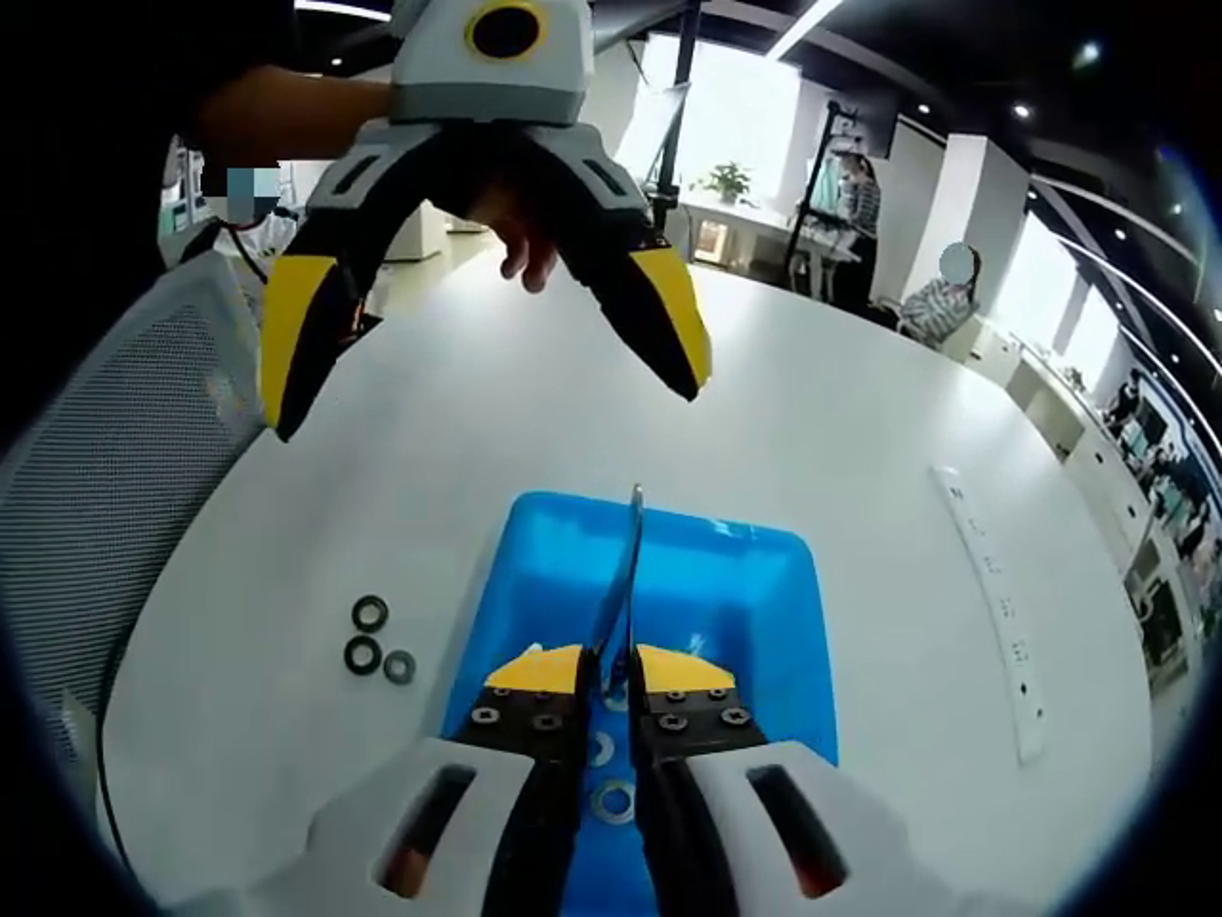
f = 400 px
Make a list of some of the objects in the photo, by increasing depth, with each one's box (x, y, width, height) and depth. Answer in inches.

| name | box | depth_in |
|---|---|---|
| black rubber ring | [382, 650, 34, 36] | 5.6 |
| blue plastic tray | [443, 493, 395, 424] | 6.9 |
| green potted plant | [701, 162, 49, 42] | 92.2 |

